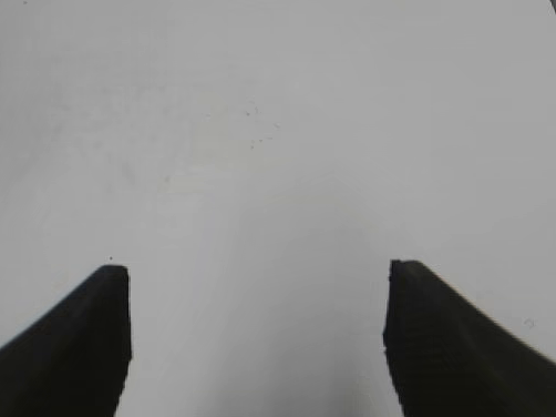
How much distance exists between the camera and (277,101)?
48.2 cm

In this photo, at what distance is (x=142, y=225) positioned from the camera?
0.401 metres

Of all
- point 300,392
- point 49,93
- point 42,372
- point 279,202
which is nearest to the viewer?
point 42,372

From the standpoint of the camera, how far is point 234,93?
484 mm

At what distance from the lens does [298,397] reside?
0.341 metres

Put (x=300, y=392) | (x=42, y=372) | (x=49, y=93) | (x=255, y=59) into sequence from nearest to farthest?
(x=42, y=372)
(x=300, y=392)
(x=49, y=93)
(x=255, y=59)

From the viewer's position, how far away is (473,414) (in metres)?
0.081

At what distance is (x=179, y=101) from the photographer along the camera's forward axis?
47.5cm

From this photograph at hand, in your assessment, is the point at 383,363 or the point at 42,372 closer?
the point at 42,372

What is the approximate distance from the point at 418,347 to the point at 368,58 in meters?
0.456

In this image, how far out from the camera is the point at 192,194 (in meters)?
0.420

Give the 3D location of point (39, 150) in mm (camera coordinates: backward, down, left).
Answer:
(-434, -47, 192)

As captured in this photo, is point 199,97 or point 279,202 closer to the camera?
point 279,202

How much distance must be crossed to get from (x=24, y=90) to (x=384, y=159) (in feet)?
1.036

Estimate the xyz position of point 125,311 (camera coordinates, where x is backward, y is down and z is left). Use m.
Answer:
(-0.117, 0.022, 0.033)

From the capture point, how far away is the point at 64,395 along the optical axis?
0.085m

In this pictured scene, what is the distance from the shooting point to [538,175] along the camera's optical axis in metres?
0.454

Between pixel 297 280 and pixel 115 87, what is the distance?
242mm

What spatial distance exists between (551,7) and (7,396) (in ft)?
2.147

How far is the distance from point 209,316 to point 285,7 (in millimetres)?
344

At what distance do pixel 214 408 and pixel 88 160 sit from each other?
218mm

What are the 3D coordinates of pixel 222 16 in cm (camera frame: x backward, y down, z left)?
(-54.3, -19.4, 5.7)

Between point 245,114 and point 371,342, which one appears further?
point 245,114
